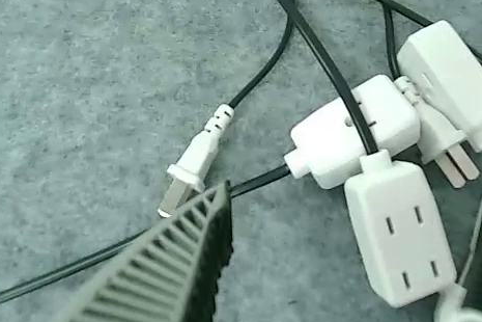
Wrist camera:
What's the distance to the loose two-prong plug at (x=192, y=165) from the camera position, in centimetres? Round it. Around 18 cm.
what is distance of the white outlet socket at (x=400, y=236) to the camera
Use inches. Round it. Somewhere near 6 in.
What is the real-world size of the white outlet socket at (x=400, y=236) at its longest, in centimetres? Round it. Probably 4 cm.
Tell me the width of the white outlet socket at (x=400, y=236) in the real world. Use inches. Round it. Probably around 1 in.
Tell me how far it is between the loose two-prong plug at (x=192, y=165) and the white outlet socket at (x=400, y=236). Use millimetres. 81 mm
